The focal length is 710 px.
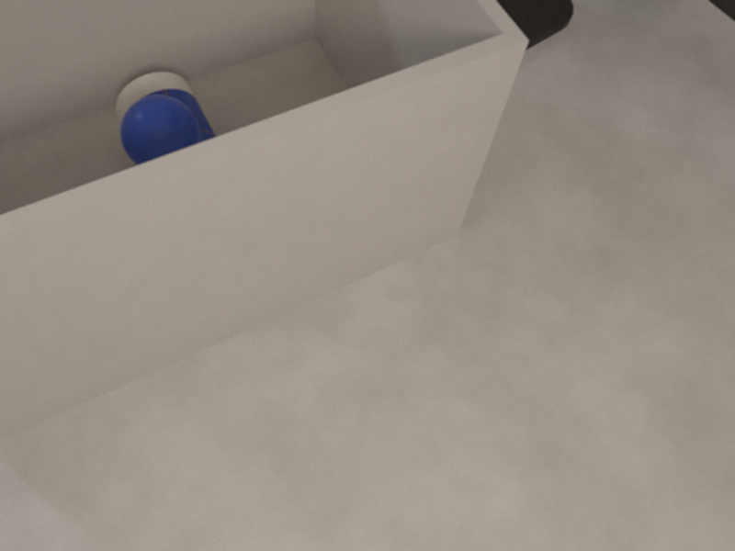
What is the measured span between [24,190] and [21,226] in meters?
0.224

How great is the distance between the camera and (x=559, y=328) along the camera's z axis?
0.439m

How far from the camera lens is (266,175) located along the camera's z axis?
300 mm

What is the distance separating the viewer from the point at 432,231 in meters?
0.438

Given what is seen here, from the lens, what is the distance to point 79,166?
46.3 centimetres

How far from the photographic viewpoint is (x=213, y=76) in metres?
0.506

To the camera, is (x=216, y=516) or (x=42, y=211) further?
(x=216, y=516)

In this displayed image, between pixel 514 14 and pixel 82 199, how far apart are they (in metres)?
0.401

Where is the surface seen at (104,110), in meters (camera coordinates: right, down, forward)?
(-0.180, -0.113, 0.485)

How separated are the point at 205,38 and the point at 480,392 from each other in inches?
11.59

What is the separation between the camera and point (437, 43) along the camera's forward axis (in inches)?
14.55

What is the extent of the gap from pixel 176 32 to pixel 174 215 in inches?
8.74

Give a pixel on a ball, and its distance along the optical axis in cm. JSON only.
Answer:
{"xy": [157, 129], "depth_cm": 37.4}

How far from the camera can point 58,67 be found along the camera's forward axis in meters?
0.440

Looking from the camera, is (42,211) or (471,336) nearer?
(42,211)

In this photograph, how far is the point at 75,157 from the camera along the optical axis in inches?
18.36

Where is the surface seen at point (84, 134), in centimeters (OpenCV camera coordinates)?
(-18.9, -9.4, 47.5)
